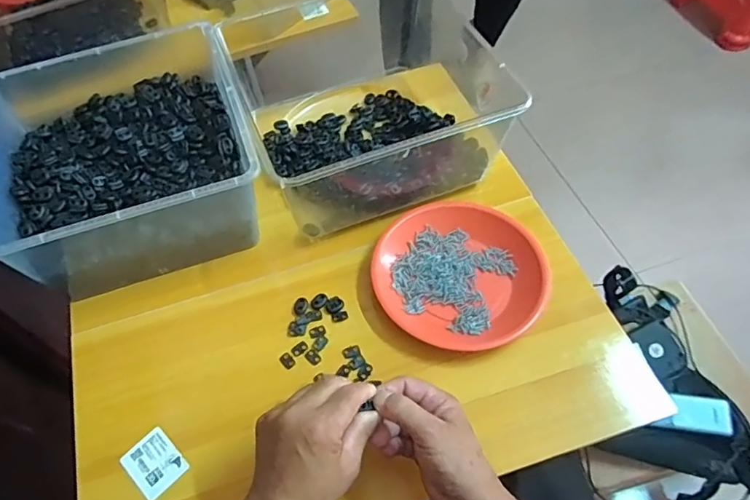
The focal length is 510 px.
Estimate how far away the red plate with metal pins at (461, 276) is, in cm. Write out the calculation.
Endpoints: (370, 276), (552, 276)
Physical size ≈ 21.0 cm
Size in the image = 552 - 370 = 182 px
Distance = focal length * physical size / size in the image = 510 * 21.0 / 182 = 58.8 cm
